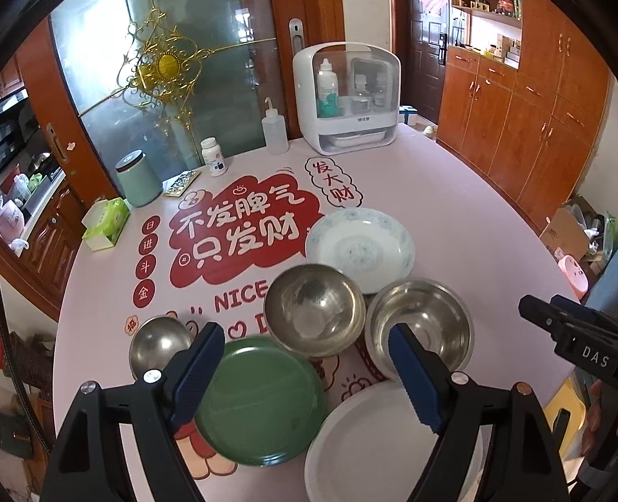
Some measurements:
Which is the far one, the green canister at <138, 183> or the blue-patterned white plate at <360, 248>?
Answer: green canister
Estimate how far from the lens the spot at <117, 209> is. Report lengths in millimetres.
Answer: 507
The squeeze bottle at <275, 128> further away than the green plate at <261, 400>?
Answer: yep
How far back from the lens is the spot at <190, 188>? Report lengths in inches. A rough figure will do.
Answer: 24
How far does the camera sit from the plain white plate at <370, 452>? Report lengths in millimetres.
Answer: 225
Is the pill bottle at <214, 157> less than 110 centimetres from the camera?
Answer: yep
